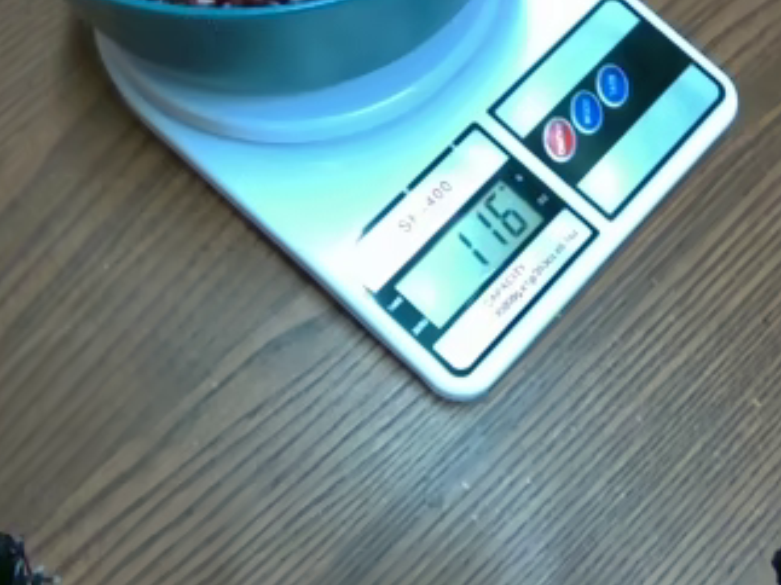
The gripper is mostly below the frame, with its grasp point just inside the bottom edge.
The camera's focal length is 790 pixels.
In the gripper's camera frame, the direction toward the blue bowl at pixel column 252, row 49 is up.
Relative to the end effector, the white scale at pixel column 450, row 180 falls on the right.
